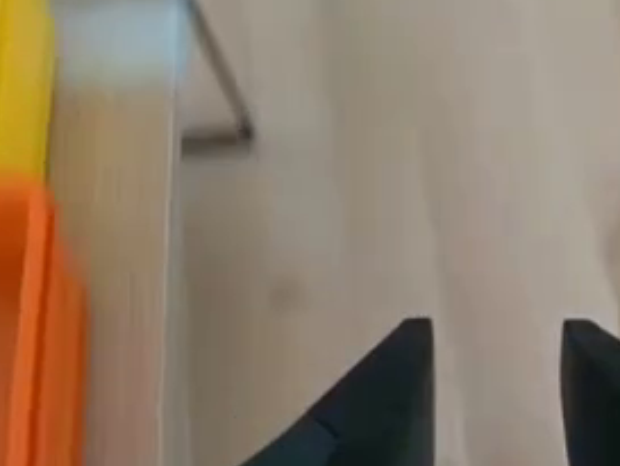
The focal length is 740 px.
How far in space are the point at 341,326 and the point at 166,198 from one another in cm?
15.3

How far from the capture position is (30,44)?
25.3 cm

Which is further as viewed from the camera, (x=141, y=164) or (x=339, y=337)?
(x=339, y=337)

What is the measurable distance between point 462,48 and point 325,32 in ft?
0.285

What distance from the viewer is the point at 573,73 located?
1.414 feet

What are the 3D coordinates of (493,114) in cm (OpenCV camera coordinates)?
(11.1, -7.1, 42.9)

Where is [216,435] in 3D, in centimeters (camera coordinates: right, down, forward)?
(-4.7, 10.5, 38.8)

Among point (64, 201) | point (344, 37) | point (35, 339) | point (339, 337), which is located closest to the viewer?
point (35, 339)

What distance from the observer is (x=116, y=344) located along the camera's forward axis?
0.842ft

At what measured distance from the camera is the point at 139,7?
31.0 cm

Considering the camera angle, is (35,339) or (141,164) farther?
(141,164)

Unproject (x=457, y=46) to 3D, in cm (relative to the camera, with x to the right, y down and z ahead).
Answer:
(9.3, -11.7, 44.9)

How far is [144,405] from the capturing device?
0.812ft

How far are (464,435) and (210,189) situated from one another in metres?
0.201

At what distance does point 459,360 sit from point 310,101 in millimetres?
181

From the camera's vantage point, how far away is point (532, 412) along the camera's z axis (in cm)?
36.7

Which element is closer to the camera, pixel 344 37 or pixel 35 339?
pixel 35 339

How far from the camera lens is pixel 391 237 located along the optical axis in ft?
1.349

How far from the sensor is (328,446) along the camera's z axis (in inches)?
2.63

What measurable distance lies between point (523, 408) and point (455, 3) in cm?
25.7

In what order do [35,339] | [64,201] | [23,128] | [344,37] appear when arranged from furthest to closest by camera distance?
1. [344,37]
2. [64,201]
3. [23,128]
4. [35,339]

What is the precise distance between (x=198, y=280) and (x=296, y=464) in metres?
0.360

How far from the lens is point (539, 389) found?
37.0 centimetres
